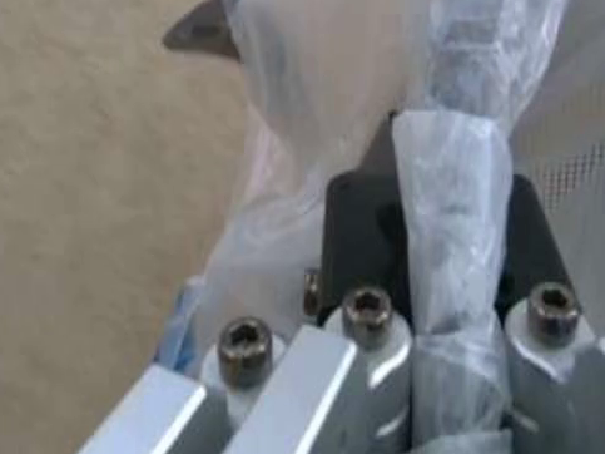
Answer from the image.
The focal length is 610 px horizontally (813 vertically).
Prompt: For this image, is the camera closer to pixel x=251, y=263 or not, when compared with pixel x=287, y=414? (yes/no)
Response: no

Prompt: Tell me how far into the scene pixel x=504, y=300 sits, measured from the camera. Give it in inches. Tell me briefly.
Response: From the lens, pixel x=504, y=300 is about 4.1 in away.

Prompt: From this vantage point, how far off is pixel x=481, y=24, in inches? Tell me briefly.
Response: The camera is separated from pixel x=481, y=24 by 4.4 in.

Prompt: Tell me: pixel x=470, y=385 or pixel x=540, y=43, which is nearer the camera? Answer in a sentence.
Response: Of the two, pixel x=470, y=385 and pixel x=540, y=43, the one nearest the camera is pixel x=470, y=385.

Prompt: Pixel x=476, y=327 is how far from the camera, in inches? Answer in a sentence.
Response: As far as I can tell, pixel x=476, y=327 is 3.9 in from the camera.

